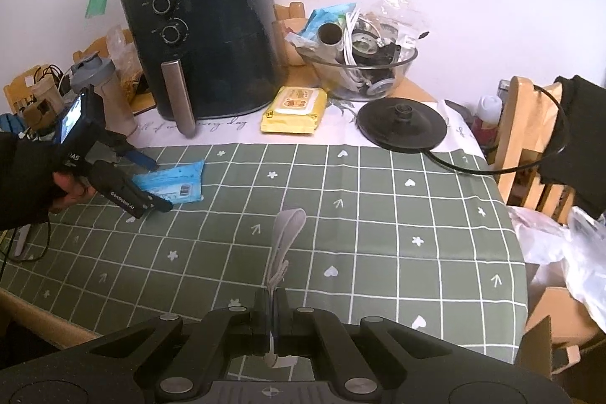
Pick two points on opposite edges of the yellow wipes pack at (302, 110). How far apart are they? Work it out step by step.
Physical span ≈ 9.4 cm
Opposite edges: (267, 109), (324, 111)
Apparent span = √((324 − 267)² + (111 − 109)²) = 57 px
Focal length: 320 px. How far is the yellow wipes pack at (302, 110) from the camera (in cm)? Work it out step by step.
Distance = focal length × physical span ÷ apparent span = 320 × 9.4 ÷ 57 = 52.8 cm
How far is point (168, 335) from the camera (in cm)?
7.6
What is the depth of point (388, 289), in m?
0.305
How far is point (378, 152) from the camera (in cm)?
44.2
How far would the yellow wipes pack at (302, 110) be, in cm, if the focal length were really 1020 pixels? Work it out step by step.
Distance = focal length × physical span ÷ apparent span = 1020 × 9.4 ÷ 57 = 168.2 cm
